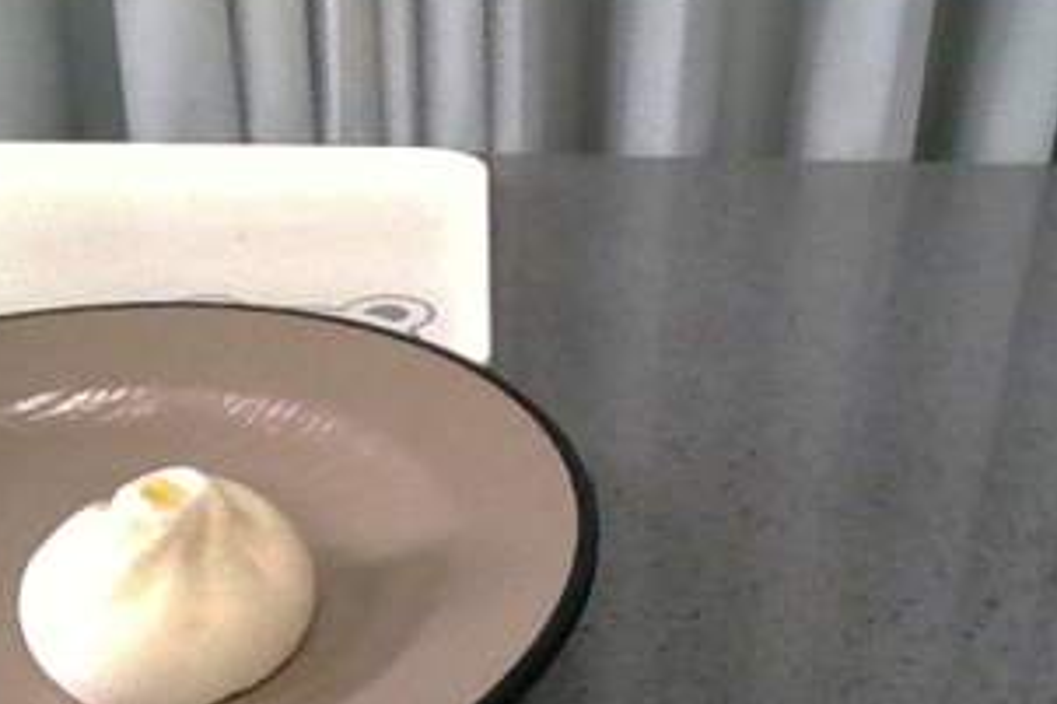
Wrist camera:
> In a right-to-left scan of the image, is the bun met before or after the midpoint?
after
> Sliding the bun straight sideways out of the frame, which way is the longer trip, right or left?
right
